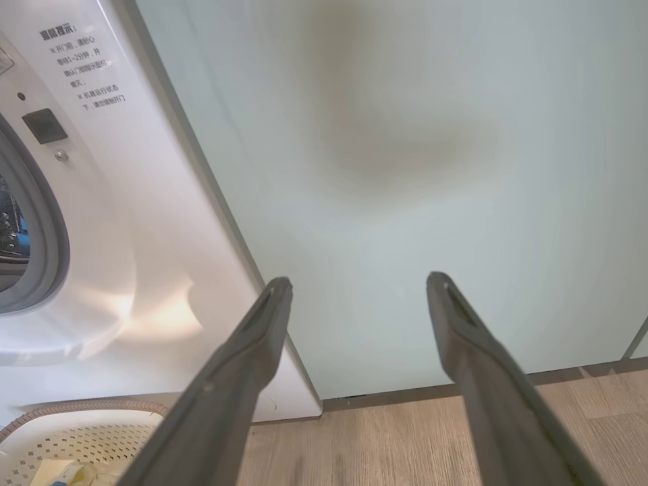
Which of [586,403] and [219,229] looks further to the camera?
[586,403]

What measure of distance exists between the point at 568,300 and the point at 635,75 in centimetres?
22.8

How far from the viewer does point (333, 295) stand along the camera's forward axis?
1.067ft

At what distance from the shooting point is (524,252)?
28.6 centimetres

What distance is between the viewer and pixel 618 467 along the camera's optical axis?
37.3 centimetres

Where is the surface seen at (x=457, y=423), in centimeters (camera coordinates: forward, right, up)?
(47.2, 19.8, -27.0)

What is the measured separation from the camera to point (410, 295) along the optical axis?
32.3cm

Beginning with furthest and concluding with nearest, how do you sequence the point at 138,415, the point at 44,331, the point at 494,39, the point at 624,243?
1. the point at 138,415
2. the point at 44,331
3. the point at 624,243
4. the point at 494,39

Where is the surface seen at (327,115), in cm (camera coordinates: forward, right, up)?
(21.7, 0.2, 8.3)

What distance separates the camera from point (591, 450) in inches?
15.65

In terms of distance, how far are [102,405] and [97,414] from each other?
0.061 ft

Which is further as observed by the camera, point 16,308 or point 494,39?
point 16,308

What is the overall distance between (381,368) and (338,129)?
30.4 cm

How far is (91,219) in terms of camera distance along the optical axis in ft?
0.983

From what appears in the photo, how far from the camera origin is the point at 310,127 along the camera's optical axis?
222 mm

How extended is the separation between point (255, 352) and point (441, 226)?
22.4 centimetres

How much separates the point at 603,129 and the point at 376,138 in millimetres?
166

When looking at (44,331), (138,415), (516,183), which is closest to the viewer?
(516,183)

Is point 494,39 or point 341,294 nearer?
point 494,39

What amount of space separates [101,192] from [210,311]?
141 mm

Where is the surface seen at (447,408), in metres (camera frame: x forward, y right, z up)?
(0.491, 0.190, -0.256)

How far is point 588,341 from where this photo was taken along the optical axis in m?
0.373

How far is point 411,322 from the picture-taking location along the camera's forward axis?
35.0cm
